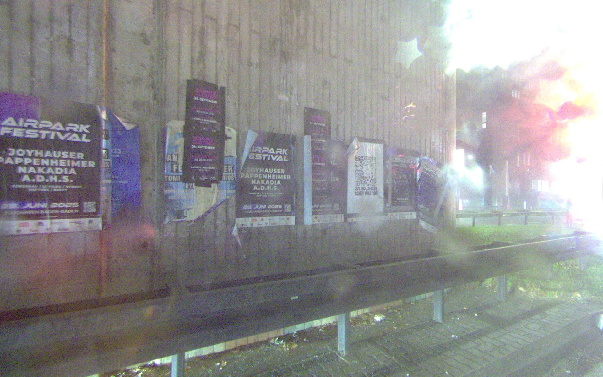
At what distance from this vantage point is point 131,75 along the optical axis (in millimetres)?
2296

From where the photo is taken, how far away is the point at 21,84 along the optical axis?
193 centimetres

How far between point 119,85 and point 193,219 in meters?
1.09

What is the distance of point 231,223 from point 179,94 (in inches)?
42.6

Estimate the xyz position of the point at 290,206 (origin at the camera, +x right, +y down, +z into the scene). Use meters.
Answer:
(-0.13, 0.15, 2.97)

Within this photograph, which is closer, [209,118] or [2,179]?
[2,179]

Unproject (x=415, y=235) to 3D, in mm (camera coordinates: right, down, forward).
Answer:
(1438, 547, 3969)

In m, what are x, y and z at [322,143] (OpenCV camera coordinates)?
(0.19, -0.48, 3.21)

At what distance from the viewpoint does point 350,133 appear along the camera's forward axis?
3.42 m

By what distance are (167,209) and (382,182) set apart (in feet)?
7.73

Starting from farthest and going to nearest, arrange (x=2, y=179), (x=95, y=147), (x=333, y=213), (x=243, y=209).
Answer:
(x=333, y=213) > (x=243, y=209) > (x=95, y=147) > (x=2, y=179)

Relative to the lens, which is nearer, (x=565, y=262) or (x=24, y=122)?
(x=24, y=122)

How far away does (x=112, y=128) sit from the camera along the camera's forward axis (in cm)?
225

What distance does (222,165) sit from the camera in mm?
2633

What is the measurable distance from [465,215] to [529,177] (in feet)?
151

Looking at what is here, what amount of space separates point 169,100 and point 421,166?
291 centimetres

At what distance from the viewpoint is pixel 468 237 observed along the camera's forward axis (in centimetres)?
864

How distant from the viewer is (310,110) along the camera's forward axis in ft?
10.3

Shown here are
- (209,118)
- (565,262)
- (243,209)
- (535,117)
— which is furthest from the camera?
(535,117)

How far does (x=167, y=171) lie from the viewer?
7.84ft

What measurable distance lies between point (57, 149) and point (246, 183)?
4.35ft

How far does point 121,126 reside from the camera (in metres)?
2.28

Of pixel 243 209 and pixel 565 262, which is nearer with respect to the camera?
pixel 243 209
